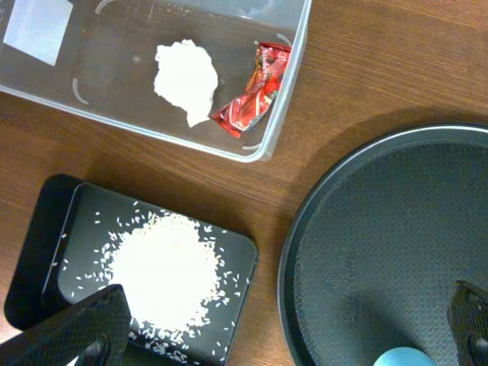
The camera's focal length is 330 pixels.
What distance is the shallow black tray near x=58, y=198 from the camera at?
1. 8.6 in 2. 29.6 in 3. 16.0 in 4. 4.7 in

3.

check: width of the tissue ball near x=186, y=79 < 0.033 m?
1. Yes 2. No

2.

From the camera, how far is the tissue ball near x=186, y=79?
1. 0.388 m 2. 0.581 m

1.

